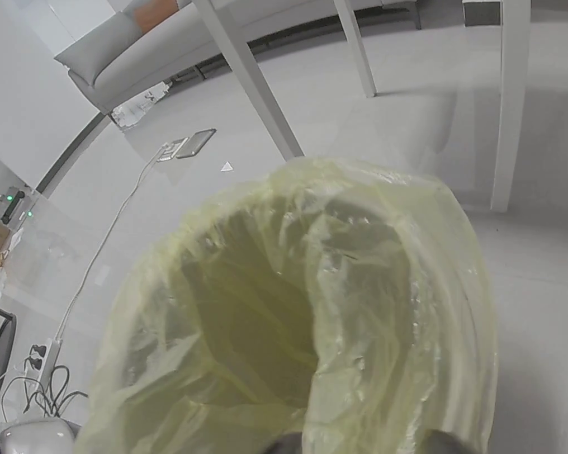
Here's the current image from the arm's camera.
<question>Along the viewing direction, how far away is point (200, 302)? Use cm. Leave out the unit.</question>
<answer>21.9</answer>
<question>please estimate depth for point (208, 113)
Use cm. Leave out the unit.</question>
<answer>122.7</answer>
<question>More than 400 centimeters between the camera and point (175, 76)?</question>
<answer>no</answer>
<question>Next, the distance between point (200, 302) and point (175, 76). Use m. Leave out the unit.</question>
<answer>2.304</answer>
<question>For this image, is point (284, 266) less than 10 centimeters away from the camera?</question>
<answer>no</answer>
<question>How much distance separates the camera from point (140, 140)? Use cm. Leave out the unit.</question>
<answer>156.7</answer>
